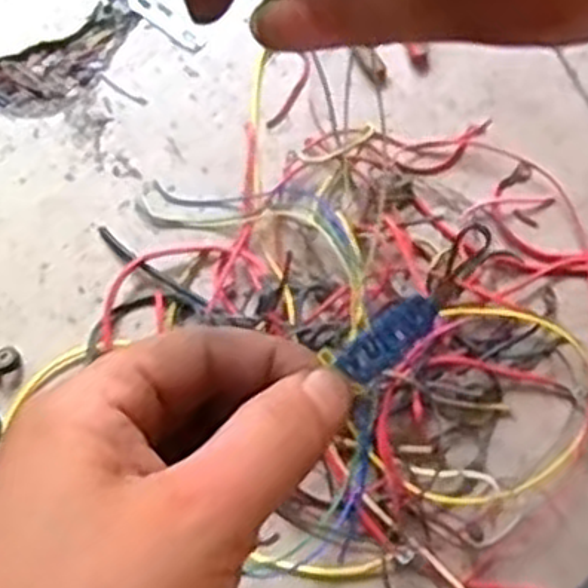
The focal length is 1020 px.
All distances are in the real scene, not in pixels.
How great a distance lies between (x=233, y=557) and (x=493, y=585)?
18.70 inches

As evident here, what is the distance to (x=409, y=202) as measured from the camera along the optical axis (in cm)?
69.4

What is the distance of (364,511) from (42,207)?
30.2 centimetres

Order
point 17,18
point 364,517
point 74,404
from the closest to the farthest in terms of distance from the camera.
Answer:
point 74,404
point 364,517
point 17,18

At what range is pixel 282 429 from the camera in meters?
0.237

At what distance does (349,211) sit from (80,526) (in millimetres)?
499

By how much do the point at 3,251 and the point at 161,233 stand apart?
0.109 metres

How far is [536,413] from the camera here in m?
0.665

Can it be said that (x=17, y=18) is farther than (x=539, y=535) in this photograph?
Yes

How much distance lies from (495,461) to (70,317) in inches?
11.76

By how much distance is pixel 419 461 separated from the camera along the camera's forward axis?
2.156 feet

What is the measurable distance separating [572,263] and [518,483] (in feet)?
0.492

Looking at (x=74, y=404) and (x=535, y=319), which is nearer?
(x=74, y=404)

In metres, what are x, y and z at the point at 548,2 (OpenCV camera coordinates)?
(0.053, -0.060, 0.205)

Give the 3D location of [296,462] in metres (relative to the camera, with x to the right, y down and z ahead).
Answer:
(0.001, 0.039, 0.238)

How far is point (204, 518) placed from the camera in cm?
21.6

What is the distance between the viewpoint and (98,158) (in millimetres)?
721

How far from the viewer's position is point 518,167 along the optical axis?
0.692 meters

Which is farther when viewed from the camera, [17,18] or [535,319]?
[17,18]

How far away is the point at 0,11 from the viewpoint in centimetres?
74.2

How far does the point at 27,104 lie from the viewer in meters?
0.730

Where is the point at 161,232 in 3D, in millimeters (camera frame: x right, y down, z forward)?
(-91, -43, 702)

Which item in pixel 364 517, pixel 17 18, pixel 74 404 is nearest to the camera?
pixel 74 404
